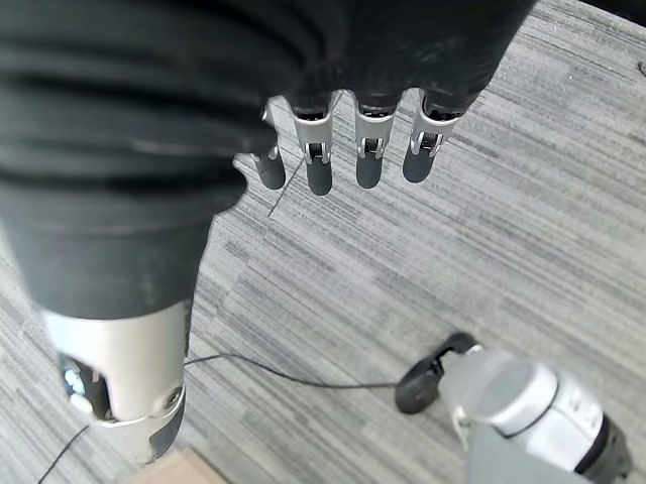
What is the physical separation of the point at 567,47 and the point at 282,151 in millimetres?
563

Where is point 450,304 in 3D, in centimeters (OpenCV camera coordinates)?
(26.4, 8.6, 59.1)

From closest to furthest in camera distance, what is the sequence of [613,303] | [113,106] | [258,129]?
[113,106], [258,129], [613,303]

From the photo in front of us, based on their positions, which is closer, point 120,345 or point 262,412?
point 120,345

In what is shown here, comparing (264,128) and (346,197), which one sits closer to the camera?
(264,128)

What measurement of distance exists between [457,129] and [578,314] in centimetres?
38.9

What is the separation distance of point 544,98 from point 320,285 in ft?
1.764

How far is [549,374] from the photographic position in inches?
11.17

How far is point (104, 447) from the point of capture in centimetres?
71.6

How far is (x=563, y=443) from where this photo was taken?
26.0cm

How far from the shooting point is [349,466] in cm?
60.7

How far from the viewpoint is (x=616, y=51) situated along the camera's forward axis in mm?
563

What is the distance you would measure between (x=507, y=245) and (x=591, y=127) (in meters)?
0.254

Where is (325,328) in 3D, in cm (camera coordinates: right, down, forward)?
(3.5, 14.1, 63.4)

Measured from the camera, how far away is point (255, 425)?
0.651m

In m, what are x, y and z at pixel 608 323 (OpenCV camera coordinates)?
(0.507, 0.111, 0.538)

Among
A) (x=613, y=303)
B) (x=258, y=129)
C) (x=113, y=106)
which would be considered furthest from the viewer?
(x=613, y=303)

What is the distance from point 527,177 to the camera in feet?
1.898

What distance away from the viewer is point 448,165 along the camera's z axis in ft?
1.989

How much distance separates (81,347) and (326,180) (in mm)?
158

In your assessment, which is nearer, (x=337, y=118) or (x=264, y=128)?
(x=264, y=128)

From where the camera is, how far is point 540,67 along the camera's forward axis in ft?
1.925

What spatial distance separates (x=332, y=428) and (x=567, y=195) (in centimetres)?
60.4
